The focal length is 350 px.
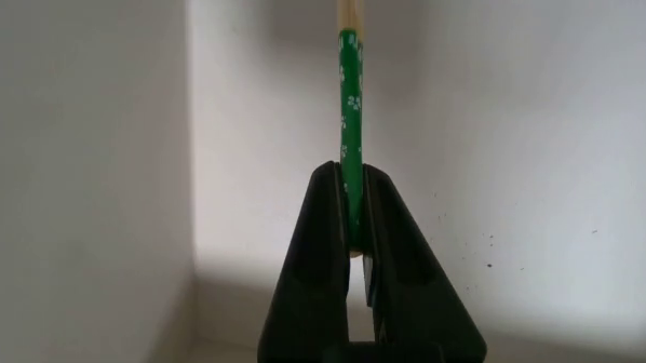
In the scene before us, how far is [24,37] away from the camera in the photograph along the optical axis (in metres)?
0.114

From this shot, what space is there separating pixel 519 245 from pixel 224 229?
19.3cm

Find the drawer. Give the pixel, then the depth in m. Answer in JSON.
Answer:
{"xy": [520, 153], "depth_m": 0.205}

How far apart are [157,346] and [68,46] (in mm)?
178

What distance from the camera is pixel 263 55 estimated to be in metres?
0.208

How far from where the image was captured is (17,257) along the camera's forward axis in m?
0.121

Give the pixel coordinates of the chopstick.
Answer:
(350,89)

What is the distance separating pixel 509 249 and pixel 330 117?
0.458ft

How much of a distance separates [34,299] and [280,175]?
0.135 m

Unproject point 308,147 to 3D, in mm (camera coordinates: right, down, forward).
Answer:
(-9, -21, 221)

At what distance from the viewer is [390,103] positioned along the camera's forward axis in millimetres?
207

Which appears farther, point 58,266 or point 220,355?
point 220,355

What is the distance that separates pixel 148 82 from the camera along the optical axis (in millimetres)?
176

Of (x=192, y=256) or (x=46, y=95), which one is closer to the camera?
(x=46, y=95)

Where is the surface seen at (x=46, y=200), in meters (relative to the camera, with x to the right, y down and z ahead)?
(-0.102, 0.007, 0.129)

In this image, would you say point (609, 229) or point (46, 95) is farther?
point (609, 229)

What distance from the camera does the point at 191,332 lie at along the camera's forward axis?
263 millimetres

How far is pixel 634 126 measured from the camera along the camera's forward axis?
19.3 cm

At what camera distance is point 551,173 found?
0.205 metres
